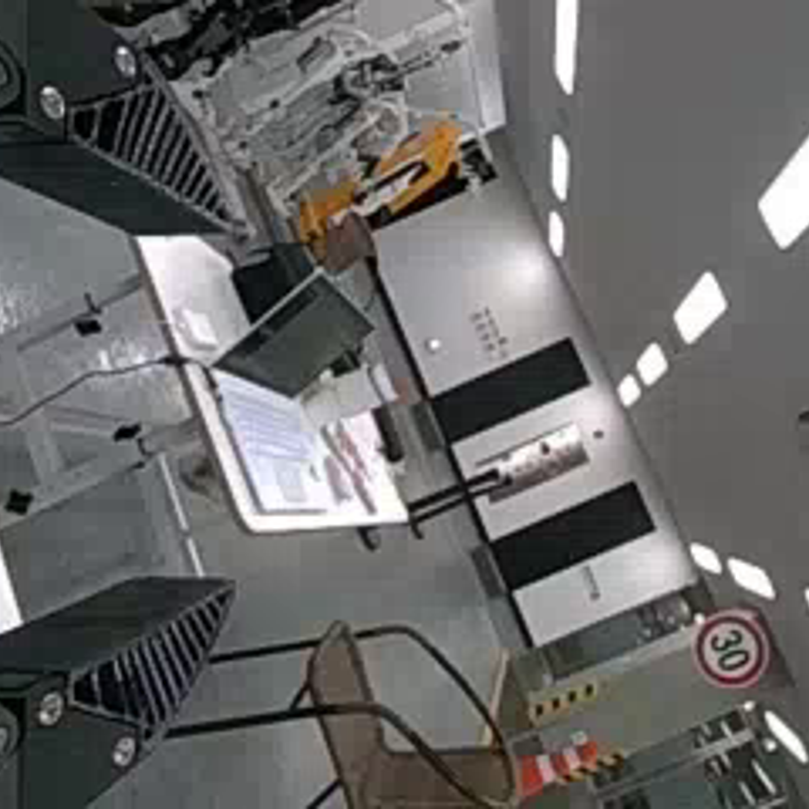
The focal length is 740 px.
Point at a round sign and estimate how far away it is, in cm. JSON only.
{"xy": [729, 648], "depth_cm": 452.0}
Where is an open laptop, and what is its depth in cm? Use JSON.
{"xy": [301, 332], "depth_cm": 126.2}
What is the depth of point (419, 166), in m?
6.236
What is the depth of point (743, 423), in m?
5.553
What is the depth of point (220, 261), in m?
1.467
